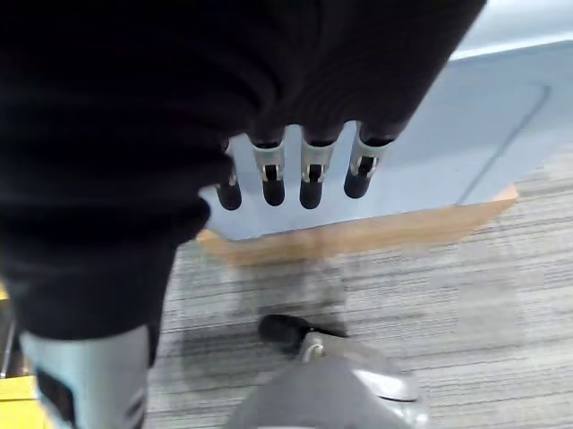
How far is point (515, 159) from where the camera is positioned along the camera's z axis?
13.49 inches

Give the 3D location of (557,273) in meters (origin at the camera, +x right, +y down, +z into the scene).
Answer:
(0.549, 0.086, 0.541)

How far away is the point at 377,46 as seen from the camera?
67 mm

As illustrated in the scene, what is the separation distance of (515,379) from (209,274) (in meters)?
0.610

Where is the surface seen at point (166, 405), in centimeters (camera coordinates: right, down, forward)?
(-20.8, 35.1, 56.3)

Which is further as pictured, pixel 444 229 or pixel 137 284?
pixel 444 229

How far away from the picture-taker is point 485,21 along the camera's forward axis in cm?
17.7

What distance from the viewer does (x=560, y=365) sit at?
0.488 metres

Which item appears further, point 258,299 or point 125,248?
point 258,299

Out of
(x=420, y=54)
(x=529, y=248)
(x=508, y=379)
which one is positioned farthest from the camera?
(x=529, y=248)

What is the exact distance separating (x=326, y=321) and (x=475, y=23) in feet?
1.661

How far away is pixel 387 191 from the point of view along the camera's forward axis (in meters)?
0.394

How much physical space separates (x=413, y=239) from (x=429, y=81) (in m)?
0.547

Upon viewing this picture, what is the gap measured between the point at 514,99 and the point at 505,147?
8.9 centimetres

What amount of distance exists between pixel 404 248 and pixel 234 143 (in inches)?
18.94

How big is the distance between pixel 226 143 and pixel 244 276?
0.569 metres

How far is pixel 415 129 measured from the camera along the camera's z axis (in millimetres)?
271

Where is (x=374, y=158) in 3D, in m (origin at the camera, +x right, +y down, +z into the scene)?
(0.058, -0.039, 0.160)

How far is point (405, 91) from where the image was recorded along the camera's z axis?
87 mm

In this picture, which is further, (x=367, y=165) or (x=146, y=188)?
(x=367, y=165)

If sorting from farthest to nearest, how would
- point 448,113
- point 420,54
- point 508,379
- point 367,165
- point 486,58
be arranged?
1. point 508,379
2. point 448,113
3. point 486,58
4. point 367,165
5. point 420,54

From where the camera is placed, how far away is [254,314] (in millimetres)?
596

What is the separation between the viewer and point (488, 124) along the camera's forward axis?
27.5 centimetres
